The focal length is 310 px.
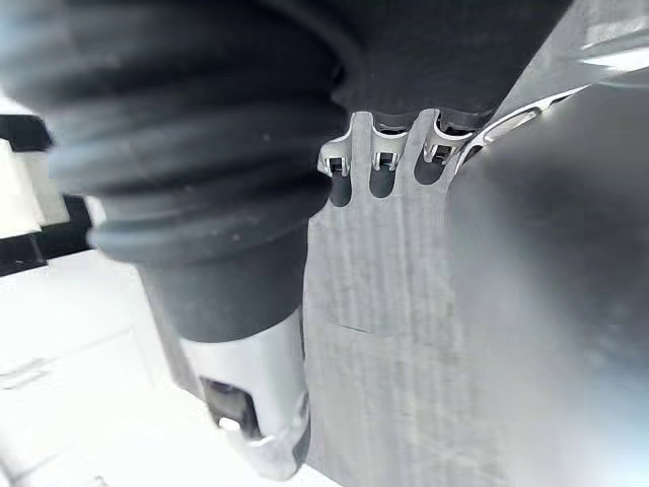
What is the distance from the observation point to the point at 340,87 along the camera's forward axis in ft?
0.224

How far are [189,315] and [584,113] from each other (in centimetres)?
19.9

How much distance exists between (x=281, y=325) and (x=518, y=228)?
0.568 ft

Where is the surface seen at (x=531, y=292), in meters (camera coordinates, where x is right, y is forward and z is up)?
(0.118, 0.168, -0.020)

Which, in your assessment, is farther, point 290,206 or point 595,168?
point 595,168

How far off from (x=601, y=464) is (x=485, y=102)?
15.6 centimetres

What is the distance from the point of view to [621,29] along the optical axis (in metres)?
0.368

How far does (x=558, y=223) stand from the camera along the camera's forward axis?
6.55 inches

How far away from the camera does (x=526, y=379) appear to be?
6.60 inches

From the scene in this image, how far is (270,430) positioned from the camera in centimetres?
7.2

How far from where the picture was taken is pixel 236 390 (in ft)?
0.221

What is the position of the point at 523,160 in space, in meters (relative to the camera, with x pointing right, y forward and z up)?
(0.136, 0.202, 0.063)

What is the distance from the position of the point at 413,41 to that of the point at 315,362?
95.1 cm

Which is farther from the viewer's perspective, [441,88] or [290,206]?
[441,88]

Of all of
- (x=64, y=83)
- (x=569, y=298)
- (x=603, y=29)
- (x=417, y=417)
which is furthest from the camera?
(x=417, y=417)

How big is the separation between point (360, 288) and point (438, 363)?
23.8cm

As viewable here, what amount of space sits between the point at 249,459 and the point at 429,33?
0.348 ft

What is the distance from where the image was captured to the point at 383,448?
88.7 cm

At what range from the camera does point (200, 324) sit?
6.3 cm

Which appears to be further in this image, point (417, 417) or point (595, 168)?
point (417, 417)

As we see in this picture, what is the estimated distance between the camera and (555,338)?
6.04 inches

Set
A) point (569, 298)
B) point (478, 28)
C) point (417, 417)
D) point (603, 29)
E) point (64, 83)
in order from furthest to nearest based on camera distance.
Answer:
point (417, 417) > point (603, 29) > point (569, 298) > point (478, 28) > point (64, 83)

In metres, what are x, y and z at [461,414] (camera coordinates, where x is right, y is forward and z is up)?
(0.327, 0.692, -0.357)
